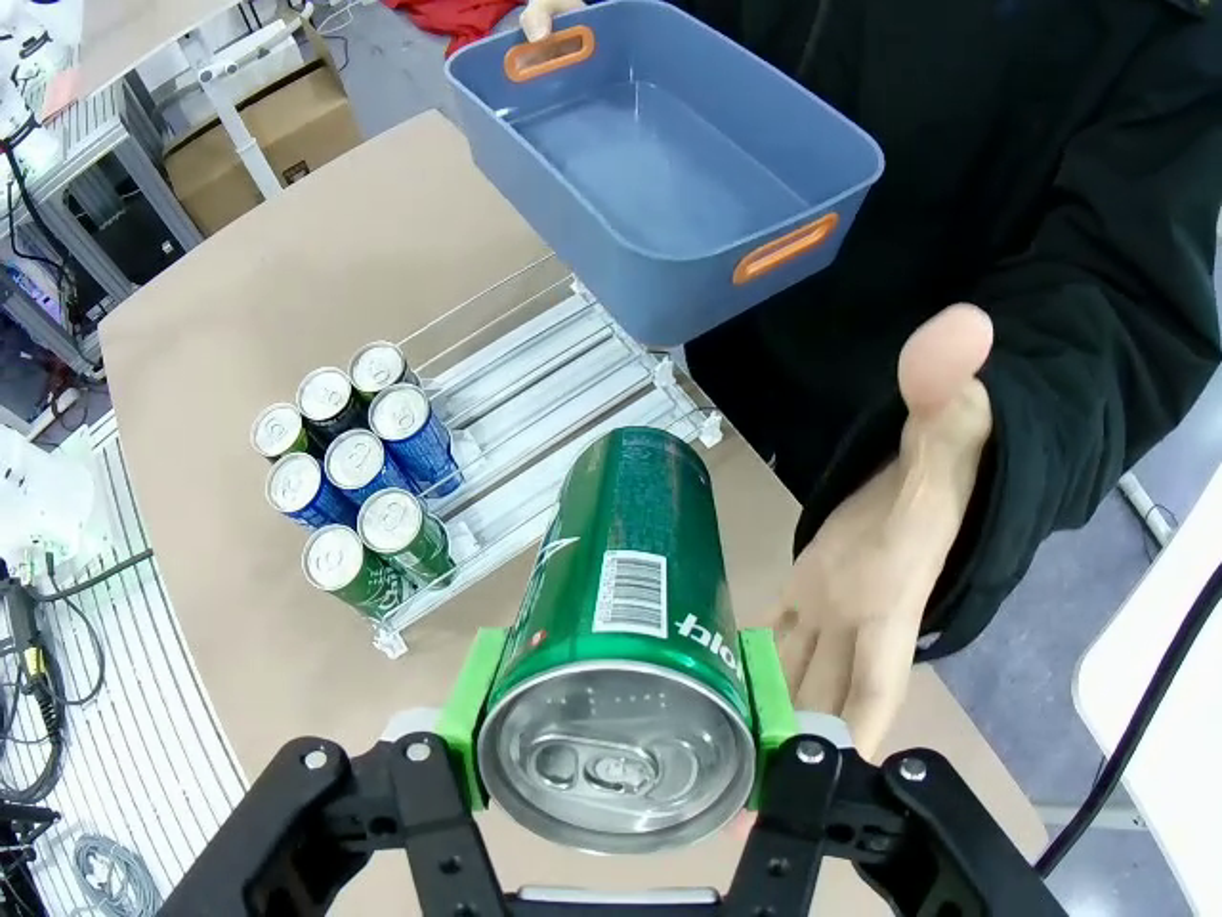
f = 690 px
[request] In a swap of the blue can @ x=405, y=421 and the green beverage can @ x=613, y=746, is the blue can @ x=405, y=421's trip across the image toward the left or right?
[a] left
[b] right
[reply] [b] right
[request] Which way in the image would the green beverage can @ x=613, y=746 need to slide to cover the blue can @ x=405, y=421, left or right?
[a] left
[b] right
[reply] [a] left
